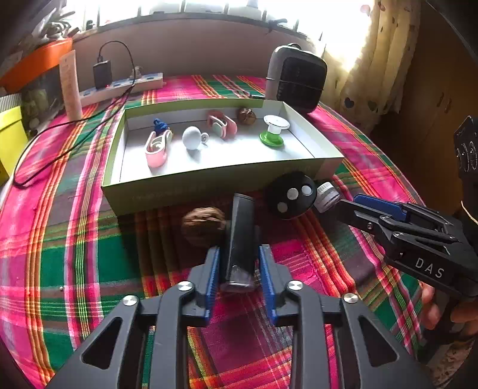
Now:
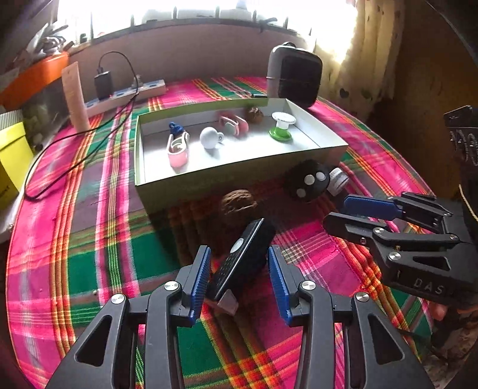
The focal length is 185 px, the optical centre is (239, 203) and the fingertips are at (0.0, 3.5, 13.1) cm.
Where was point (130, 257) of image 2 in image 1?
[95, 258]
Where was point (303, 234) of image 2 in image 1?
[280, 253]
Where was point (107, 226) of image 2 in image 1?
[79, 223]
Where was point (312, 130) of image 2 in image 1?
[307, 138]
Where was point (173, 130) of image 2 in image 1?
[157, 127]
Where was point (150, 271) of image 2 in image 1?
[111, 275]
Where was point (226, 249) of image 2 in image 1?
[185, 265]
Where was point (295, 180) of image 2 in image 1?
[276, 193]
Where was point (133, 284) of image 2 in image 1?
[95, 286]
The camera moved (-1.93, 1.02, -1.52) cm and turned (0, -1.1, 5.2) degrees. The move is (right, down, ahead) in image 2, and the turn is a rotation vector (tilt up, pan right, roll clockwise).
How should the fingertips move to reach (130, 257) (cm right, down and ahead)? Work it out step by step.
Match in image 1: (95, 258)
Lens distortion: too large to triangulate
Estimated depth ~ 12.3 cm
Right of the camera ~ -8.6 cm
Down from the camera ~ 4.3 cm
From the fingertips = (right, down, depth) - fingertips = (-8.6, 4.3, 12.3) - (0.0, 3.5, 13.1) = (-8.6, 0.8, -0.8) cm
Would the fingertips close on that exact spot? no
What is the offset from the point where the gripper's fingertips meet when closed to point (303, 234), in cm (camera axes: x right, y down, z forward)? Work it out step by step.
Match in image 1: (280, 253)
Lens distortion: too large to triangulate
Estimated depth ~ 15.2 cm
Right of the camera ~ 5.6 cm
Down from the camera ~ 2.7 cm
From the fingertips = (right, down, depth) - fingertips = (5.6, 2.7, 15.2) - (0.0, 3.5, 13.1) = (5.6, -0.8, 2.1) cm
Would the fingertips close on that exact spot? no
